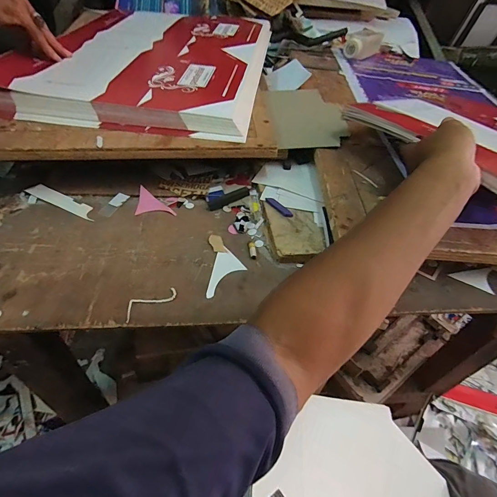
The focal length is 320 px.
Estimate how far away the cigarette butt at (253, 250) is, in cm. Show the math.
Endpoints: (251, 241), (254, 259)
True size ≈ 2.3 cm
Size in pixels = √((254 - 251)² + (259 - 241)²) = 18 px
Depth = focal length · true size / size in pixels = 320 · 2.3 / 18 = 40.9 cm
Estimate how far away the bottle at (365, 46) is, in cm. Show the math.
Endpoints: (342, 52), (383, 36)
True size ≈ 10.8 cm
Size in pixels = √((383 - 342)² + (52 - 36)²) = 44 px
Depth = focal length · true size / size in pixels = 320 · 10.8 / 44 = 78.5 cm
